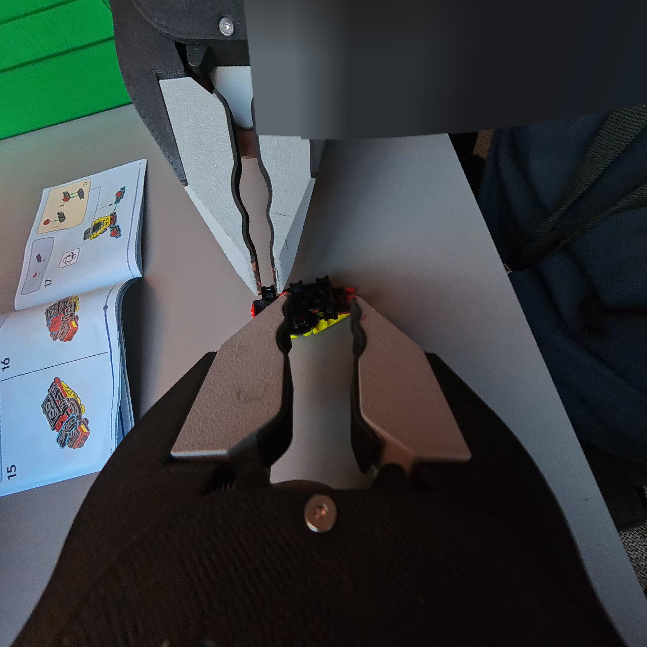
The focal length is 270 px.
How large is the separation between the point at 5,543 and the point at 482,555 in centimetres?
24.5

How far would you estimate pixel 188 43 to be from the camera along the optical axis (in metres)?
0.11

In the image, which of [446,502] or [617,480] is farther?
[617,480]

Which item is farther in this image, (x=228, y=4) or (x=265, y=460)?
(x=228, y=4)

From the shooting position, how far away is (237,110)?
0.14m

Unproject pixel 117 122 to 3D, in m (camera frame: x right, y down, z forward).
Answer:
(-0.216, -0.211, 0.285)

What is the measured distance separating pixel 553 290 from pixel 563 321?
0.072 feet

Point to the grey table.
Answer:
(385, 227)

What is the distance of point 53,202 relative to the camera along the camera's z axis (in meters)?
0.25

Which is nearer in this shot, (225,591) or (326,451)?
(225,591)

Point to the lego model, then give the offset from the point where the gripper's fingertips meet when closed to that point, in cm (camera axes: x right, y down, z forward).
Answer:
(315,308), offset (-0.4, 0.6, -0.1)

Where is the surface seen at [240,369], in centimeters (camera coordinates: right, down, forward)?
(-2.6, 1.5, 8.6)

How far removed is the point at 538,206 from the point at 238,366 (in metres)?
0.22

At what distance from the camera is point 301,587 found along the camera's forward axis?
0.04 metres

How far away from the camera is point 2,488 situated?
6.29 inches

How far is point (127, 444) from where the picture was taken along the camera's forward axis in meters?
0.07

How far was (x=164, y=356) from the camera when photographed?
0.18 metres

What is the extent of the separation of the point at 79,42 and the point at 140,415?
0.33 m

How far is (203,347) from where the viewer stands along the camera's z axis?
179 mm
